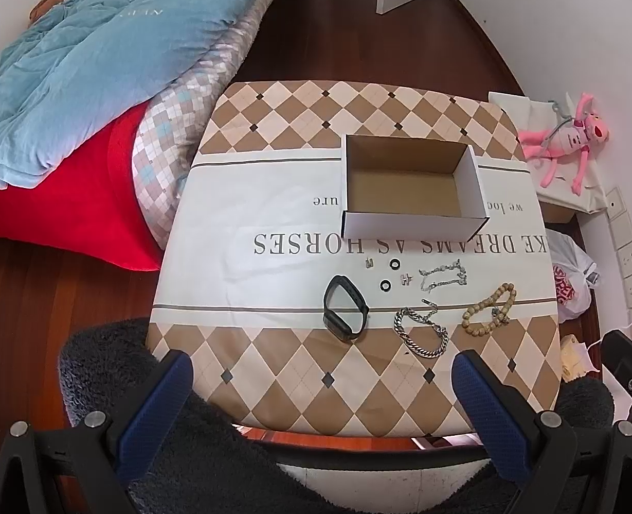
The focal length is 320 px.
Where along the depth axis is pixel (233,102), counting from the camera in millimetres?
531 mm
Looking at this photo, is pixel (398,405) or pixel (359,118) farther from where the picture was taken?
pixel (359,118)
Measured from the camera, is pixel (550,343) farther than pixel (537,47)?
no
Looking from the camera, how much further away is pixel (61,270) than pixel (216,237) in millimetres?
478 mm
dist pixel (233,102) to pixel (61,270) in millimetres?
947 mm
